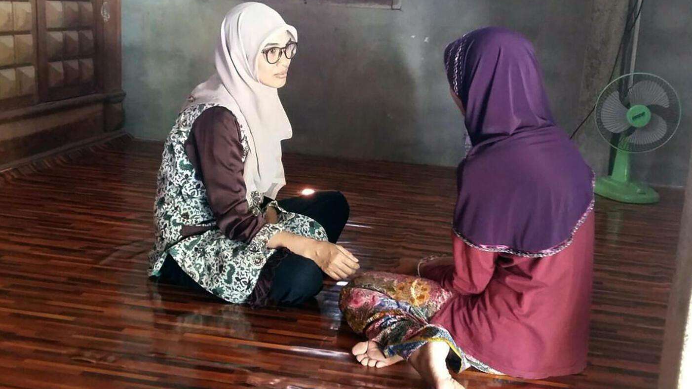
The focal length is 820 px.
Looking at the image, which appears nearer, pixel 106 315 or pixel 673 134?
pixel 106 315

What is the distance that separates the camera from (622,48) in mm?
4928

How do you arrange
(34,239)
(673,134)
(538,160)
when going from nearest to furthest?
(538,160) → (34,239) → (673,134)

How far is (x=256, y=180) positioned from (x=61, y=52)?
272 cm

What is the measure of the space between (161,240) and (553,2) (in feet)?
10.7

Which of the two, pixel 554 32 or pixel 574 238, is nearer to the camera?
pixel 574 238

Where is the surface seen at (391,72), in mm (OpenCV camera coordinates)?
(295, -798, 5319)

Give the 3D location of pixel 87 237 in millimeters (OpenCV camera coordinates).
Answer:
(-1072, 176, 3441)

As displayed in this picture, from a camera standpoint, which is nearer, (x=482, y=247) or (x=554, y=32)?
(x=482, y=247)

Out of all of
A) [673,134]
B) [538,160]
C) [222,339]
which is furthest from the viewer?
[673,134]

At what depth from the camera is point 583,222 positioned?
2106mm

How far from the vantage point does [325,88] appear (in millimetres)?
5432

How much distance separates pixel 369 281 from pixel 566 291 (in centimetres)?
60

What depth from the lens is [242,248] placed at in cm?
266

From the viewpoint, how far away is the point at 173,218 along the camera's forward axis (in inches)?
106

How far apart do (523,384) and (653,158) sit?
3.26m

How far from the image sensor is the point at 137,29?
5.61 metres

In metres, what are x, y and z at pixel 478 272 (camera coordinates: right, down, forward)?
(0.35, 0.20, 2.14)

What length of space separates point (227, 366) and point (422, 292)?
1.92 ft

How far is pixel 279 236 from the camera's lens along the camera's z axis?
8.57ft

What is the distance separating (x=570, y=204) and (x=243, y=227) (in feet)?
3.33

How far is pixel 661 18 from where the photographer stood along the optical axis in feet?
16.1

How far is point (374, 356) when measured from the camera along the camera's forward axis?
232cm
